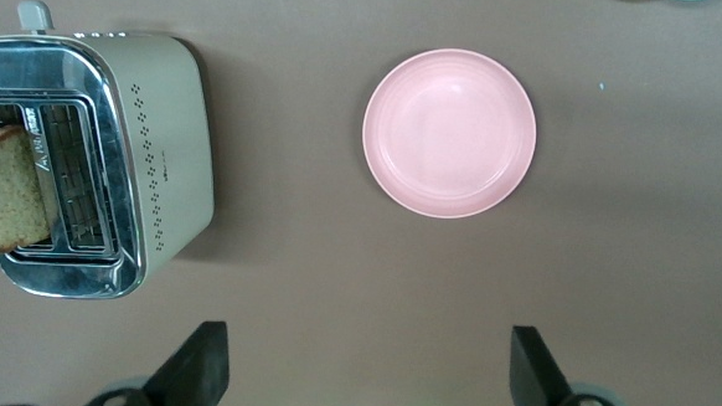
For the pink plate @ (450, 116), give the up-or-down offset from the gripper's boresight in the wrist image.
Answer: up 9.0 cm
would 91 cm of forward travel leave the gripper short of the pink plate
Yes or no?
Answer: no
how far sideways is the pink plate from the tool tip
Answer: right 6.9 cm
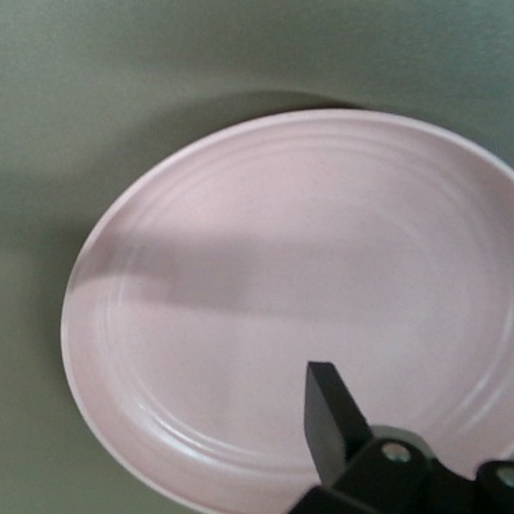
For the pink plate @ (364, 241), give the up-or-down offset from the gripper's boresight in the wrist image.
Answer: up 3.6 cm
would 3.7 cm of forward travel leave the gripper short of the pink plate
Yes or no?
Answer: yes
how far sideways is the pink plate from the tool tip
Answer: right 8.3 cm
